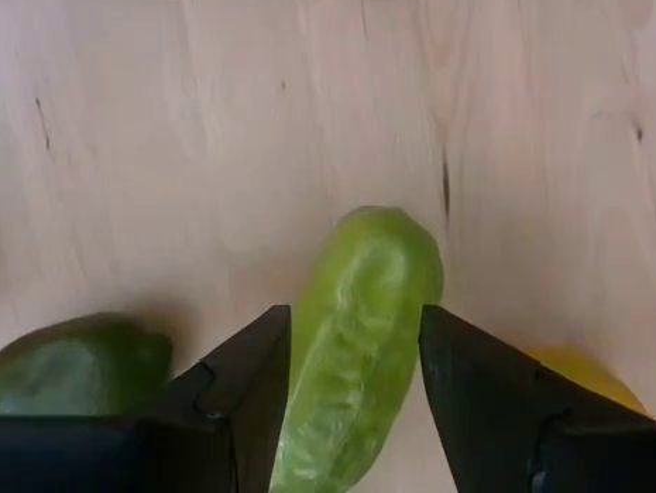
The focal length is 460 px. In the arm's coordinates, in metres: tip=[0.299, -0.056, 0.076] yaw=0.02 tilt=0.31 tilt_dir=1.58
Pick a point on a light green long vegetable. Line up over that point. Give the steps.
Light green long vegetable: pixel (356, 336)
Going straight down, the gripper lands at: (349, 297)
Gap right in the image ~ 0.002 m
Gap up in the image ~ -0.013 m
Image right, in the arm's axes = (cos(yaw), sin(yaw)) = (cos(0.02), sin(0.02)) = (1.000, 0.020)
Image up, in the arm's axes = (-sin(yaw), cos(yaw)) = (-0.020, 1.000)
Move = gap right * image right + gap up * image up = 0.002 * (1.000, 0.020) + (-0.013) * (-0.020, 1.000) = (0.002, -0.013) m
Goal = tip + move = (0.299, -0.056) + (0.002, -0.013) = (0.301, -0.069) m
Length of the move = sqrt(0.002**2 + (-0.013)**2) = 0.013 m
Lined up already (within 0.02 m)? 0.013 < 0.02, so yes
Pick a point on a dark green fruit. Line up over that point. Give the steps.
Dark green fruit: pixel (75, 366)
Going straight down, the gripper lands at: (349, 297)
Gap right in the image ~ -0.093 m
Gap up in the image ~ -0.024 m
Image right, in the arm's axes = (cos(yaw), sin(yaw)) = (cos(0.02), sin(0.02)) = (1.000, 0.020)
Image up, in the arm's axes = (-sin(yaw), cos(yaw)) = (-0.020, 1.000)
Move = gap right * image right + gap up * image up = -0.093 * (1.000, 0.020) + (-0.024) * (-0.020, 1.000) = (-0.093, -0.026) m
Goal = tip + move = (0.299, -0.056) + (-0.093, -0.026) = (0.206, -0.082) m
Length of the move = sqrt((-0.093)**2 + (-0.026)**2) = 0.097 m
Lined up already (within 0.02 m)? 0.097 >= 0.02, so no
